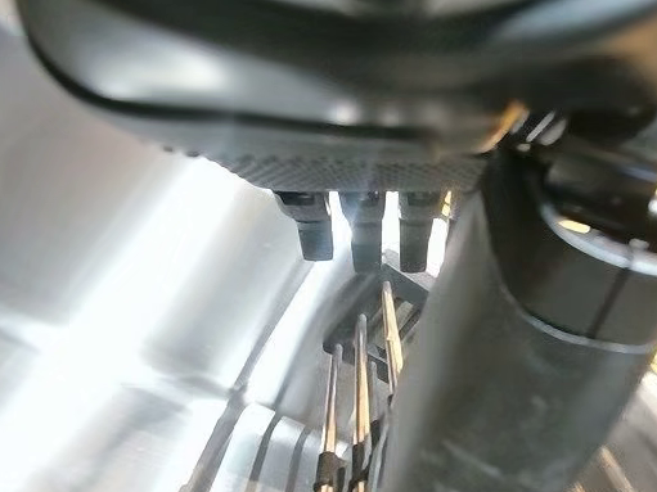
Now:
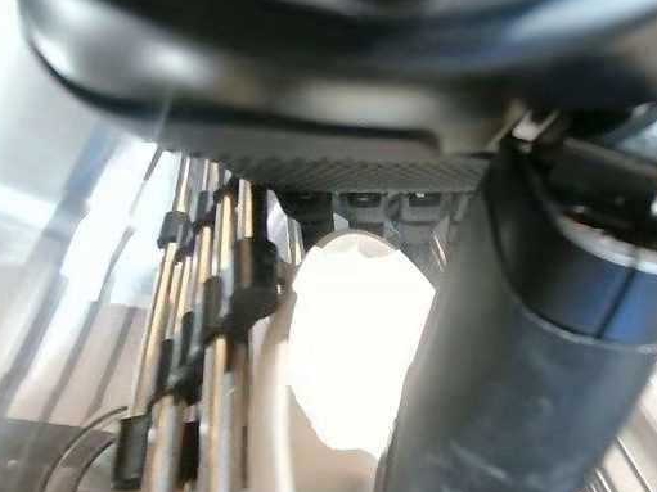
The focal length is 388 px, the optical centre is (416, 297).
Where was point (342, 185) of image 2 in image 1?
on the gripper
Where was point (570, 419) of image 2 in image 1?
on the gripper
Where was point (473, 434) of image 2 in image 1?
on the gripper
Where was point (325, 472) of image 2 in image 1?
out of view
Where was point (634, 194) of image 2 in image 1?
on the gripper
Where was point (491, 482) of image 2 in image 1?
on the gripper
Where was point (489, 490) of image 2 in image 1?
on the gripper
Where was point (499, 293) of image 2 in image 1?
on the gripper
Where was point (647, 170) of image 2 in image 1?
on the gripper
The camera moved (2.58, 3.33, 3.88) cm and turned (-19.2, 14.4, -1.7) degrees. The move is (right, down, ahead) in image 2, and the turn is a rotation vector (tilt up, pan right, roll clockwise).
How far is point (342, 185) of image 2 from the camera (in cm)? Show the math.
Match in image 1: it moves with the camera, so can't triangulate
Depth ≈ 8.1 cm
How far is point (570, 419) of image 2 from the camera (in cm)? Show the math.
Match in image 1: it moves with the camera, so can't triangulate
Depth ≈ 5.4 cm
